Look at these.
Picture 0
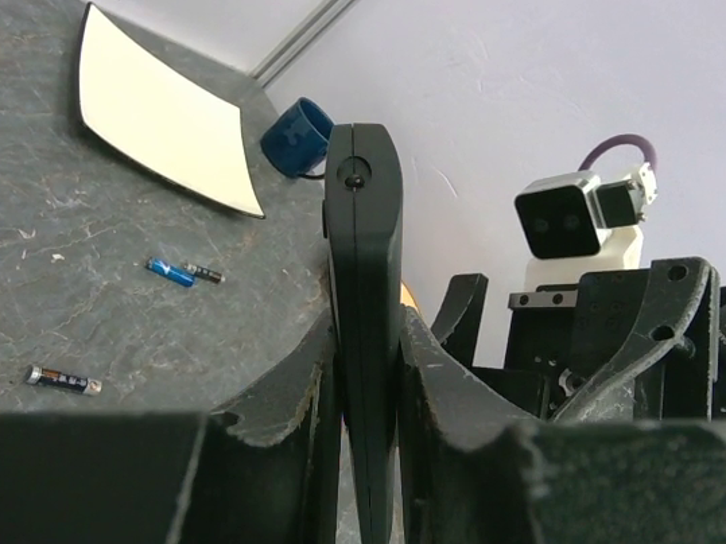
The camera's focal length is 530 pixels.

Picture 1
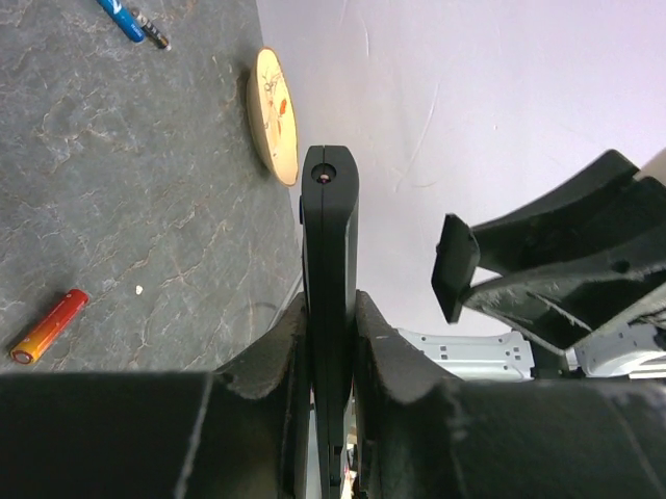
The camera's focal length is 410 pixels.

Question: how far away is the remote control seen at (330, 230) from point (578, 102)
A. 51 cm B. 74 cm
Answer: B. 74 cm

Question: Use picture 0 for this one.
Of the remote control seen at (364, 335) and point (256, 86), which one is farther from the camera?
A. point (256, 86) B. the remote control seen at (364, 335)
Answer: A. point (256, 86)

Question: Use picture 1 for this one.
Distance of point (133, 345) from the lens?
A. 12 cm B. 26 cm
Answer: B. 26 cm

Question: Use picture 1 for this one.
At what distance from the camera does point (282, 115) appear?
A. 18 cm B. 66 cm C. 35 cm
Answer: B. 66 cm

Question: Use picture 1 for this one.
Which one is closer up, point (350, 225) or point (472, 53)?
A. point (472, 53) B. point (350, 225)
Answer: B. point (350, 225)

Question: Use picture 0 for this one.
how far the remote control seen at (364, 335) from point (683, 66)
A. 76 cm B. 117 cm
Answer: A. 76 cm

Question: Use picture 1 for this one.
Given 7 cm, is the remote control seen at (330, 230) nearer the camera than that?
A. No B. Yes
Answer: A. No

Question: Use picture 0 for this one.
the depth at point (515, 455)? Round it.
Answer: 3 cm

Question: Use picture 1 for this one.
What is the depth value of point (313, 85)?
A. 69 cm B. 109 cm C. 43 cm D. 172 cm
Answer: A. 69 cm

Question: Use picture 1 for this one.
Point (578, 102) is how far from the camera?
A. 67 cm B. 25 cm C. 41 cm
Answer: A. 67 cm

